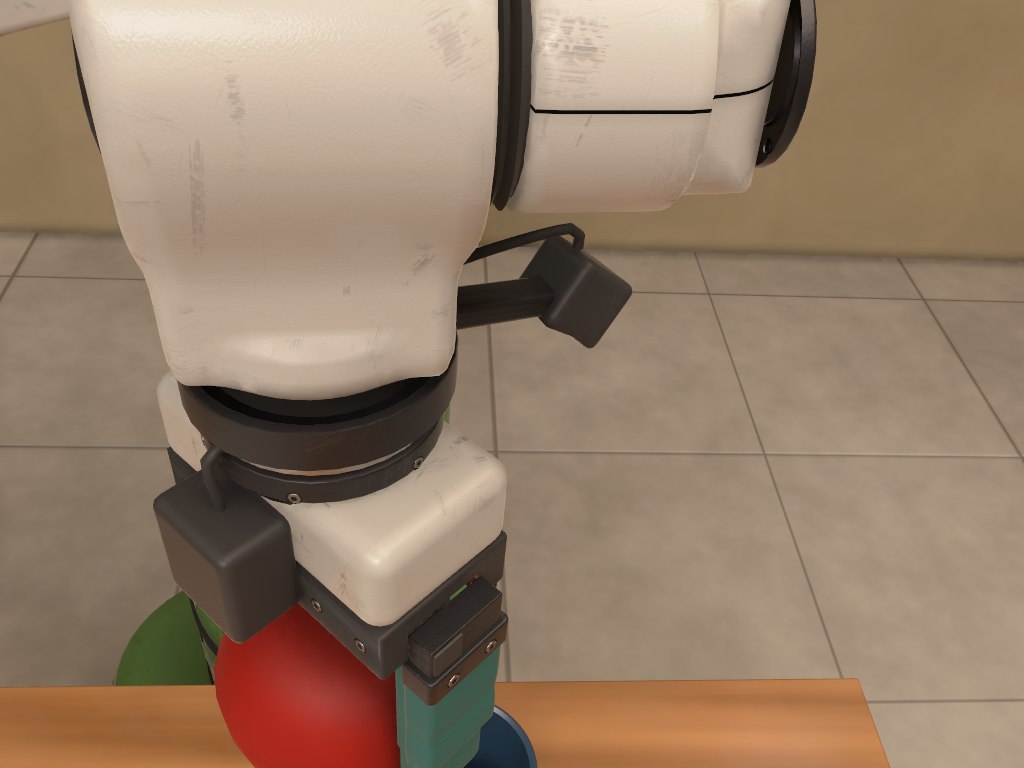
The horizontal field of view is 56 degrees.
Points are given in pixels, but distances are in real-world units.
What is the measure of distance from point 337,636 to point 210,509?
0.050 meters

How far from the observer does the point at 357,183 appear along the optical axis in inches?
6.69

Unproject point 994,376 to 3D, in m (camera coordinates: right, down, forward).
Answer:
(1.208, -0.019, 2.386)

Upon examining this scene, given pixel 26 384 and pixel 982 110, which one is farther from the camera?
pixel 982 110

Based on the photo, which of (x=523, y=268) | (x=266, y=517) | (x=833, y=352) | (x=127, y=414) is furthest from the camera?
(x=523, y=268)

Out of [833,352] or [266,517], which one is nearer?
[266,517]

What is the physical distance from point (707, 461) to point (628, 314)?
1.745ft

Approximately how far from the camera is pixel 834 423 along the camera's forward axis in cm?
221.4

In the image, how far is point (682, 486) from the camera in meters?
2.031

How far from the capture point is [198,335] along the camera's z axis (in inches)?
7.89

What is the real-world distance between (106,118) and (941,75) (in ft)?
8.596

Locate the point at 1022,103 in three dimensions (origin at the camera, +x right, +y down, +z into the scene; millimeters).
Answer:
(1317, -724, 2459)

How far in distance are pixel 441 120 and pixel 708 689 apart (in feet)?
1.893

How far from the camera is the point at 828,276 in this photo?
8.756 feet

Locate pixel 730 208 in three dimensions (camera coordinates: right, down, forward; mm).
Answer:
(601, -483, 2624)

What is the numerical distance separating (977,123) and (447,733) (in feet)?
8.682

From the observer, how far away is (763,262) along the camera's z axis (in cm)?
269.9

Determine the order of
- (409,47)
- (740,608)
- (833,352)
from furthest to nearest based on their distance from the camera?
1. (833,352)
2. (740,608)
3. (409,47)

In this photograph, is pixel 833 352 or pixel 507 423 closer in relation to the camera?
pixel 507 423

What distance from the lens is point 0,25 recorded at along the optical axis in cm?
46.7

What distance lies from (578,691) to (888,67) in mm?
2182

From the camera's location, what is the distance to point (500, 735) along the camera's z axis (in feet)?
1.778

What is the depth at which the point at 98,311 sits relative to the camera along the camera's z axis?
91.72 inches
